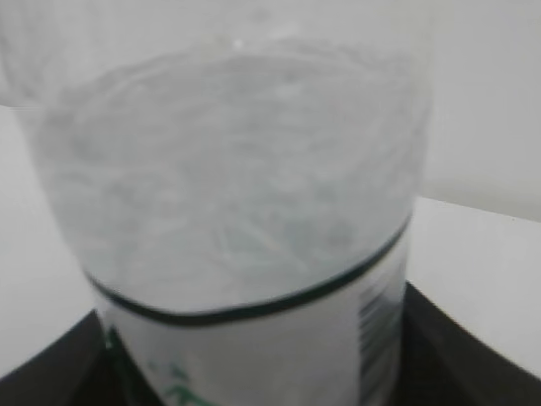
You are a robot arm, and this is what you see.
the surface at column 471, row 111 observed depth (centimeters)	26.8
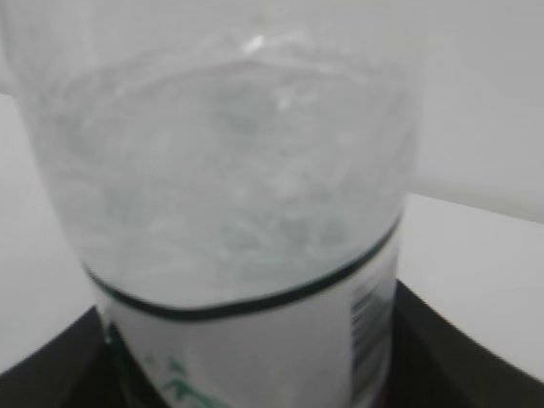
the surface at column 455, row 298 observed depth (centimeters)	27.0
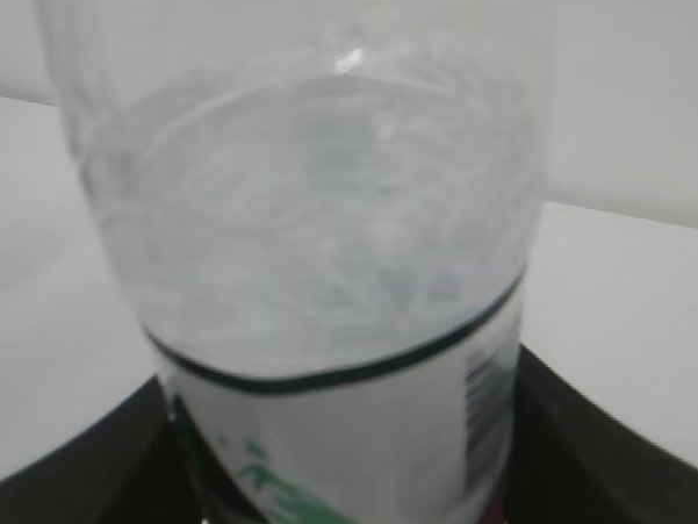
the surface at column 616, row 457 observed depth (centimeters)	7.3
